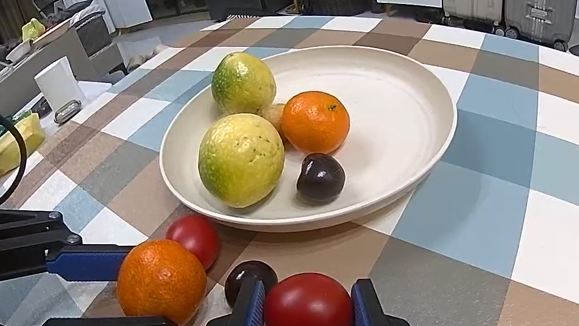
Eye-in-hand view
- Does the width of the yellow-green fruit at [241, 150] exceed 10 cm? Answer yes or no.
= No
- hey, in this photo is the plate at [401, 109] on the left or right side of the red tomato at [307, 308]?
= right
- Down or up: in the picture, where is the red tomato at [307, 308] compared with the yellow-green fruit at [241, 150]?
= down
- The yellow-green fruit at [241, 150] doesn't move. Which way, right or left, does the plate at [401, 109] need to travel in the image to reach it?
= left
- In comparison to the yellow-green fruit at [241, 150], how is the red tomato at [307, 308] placed relative to the camera: closer or farther?
= closer
- Against the red tomato at [307, 308] as a reference, what is the depth of the plate at [401, 109] relative to the camera? Answer farther or closer.
= farther
